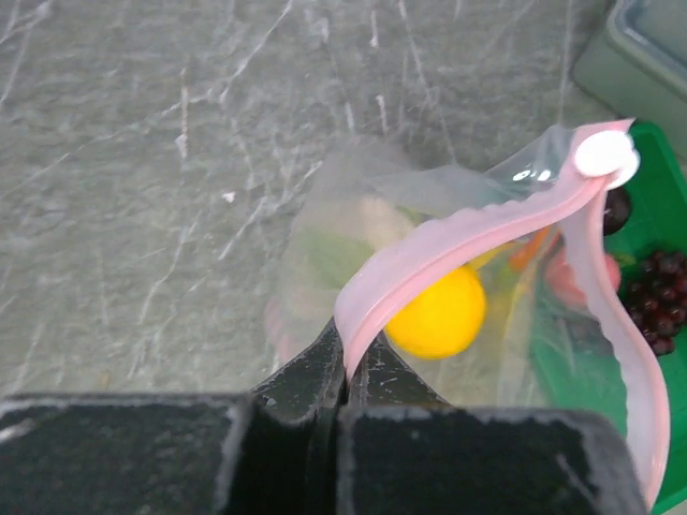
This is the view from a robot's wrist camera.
<question>Does the gap between the lens and pixel column 330, row 92 exceed 30 cm? Return a boolean.</question>
<answer>True</answer>
<question>From where this photo was taken, how far away is pixel column 175, row 189 in cm? Digits only.</question>
<answer>51.4</answer>
<question>Checking: how far is pixel column 290, row 214 from my camera right now in cm? Digits only.</question>
<answer>51.8</answer>
<question>Give me the range from the camera to pixel column 280, row 275. (in cm) Digits only.</question>
<answer>50.7</answer>
<question>How far is pixel column 151, row 380 from me, looking through this camera in cm? Digits only.</question>
<answer>48.5</answer>
<question>Guess how far pixel column 177, row 201 is from the lens. (in cm) Digits only.</question>
<answer>51.3</answer>
<question>Tell me the distance from the camera to pixel column 634, row 90. (in cm) Digits only.</question>
<answer>49.9</answer>
